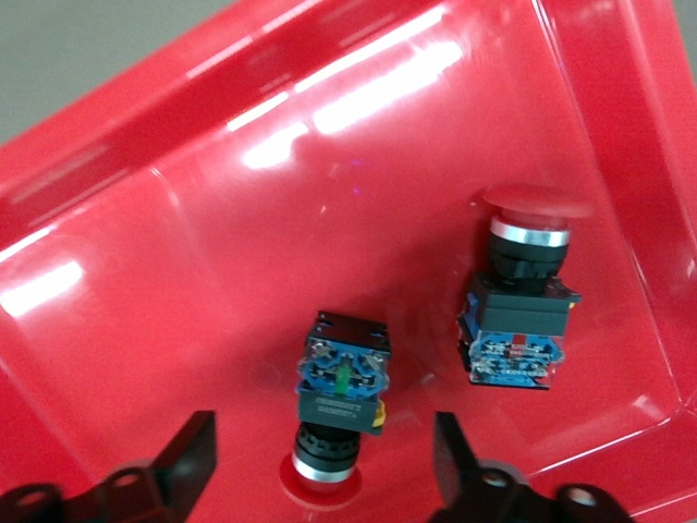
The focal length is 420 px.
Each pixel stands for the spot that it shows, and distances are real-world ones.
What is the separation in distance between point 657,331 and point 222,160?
0.206m

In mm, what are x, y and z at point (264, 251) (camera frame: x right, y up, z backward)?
(-38, 7, -185)

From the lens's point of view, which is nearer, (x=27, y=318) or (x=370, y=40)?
(x=370, y=40)

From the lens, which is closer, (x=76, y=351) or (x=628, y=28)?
(x=628, y=28)

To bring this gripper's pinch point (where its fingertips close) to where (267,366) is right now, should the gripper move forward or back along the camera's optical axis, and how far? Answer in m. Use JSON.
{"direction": "forward", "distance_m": 0.036}

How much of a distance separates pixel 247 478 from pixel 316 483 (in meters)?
0.056

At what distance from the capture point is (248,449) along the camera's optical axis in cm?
21.3

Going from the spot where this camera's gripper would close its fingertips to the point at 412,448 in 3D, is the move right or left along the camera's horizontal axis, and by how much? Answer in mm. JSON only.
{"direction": "right", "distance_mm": 40}

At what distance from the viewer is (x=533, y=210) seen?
0.503 feet

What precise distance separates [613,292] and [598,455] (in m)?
0.084

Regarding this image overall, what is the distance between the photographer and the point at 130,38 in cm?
16.5

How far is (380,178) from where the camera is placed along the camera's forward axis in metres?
0.175

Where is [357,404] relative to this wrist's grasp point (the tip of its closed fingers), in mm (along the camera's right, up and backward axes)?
(13, 7, -5)

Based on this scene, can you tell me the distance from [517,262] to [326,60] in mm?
106

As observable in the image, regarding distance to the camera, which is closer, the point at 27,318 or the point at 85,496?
the point at 85,496

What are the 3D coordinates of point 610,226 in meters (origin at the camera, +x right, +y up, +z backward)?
(0.110, 0.017, -0.178)

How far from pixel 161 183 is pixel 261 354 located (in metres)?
0.088

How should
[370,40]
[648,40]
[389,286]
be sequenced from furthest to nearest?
[389,286], [370,40], [648,40]

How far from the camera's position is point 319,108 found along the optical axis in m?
0.169

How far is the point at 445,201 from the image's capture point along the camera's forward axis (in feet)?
0.581

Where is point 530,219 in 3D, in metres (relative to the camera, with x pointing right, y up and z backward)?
(0.067, 0.018, -0.158)

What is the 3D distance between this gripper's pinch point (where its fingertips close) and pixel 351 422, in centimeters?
1.2

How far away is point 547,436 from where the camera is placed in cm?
20.6

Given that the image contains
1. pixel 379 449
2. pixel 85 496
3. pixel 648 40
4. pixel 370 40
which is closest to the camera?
pixel 85 496

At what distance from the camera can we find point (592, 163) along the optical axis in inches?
6.76

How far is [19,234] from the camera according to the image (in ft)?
0.598

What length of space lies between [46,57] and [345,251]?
143 millimetres
